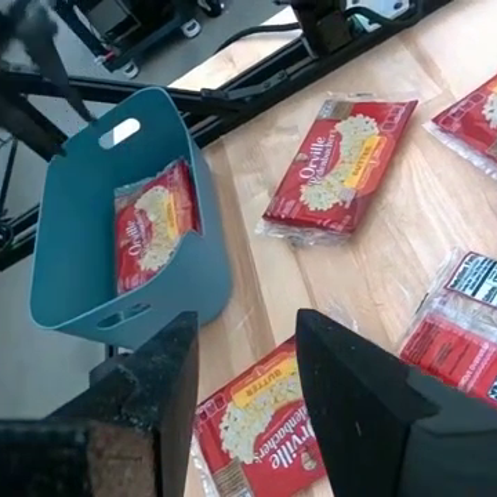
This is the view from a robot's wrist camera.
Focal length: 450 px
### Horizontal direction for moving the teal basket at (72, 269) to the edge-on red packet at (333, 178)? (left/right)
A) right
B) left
A

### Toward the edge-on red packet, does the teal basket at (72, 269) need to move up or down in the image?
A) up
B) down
A

